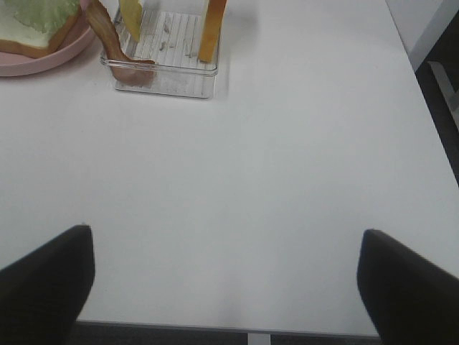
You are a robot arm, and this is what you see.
Operator: Sideways move to line up with the plate located at x=15, y=65, please. Answer in cm. Leave out the unit. Count right as positive.
Robot: -23.6
Operator: How far is it, along the gripper's heading, from the fingertips to the plate located at x=15, y=65, in cm? Leave out the unit.
Robot: 32.5
Operator: In the wrist-mounted camera's picture, how far above or below the tool's aim does the plate located at x=15, y=65 appear, in cm? Leave out the unit. Positive means down.
Robot: -2.6
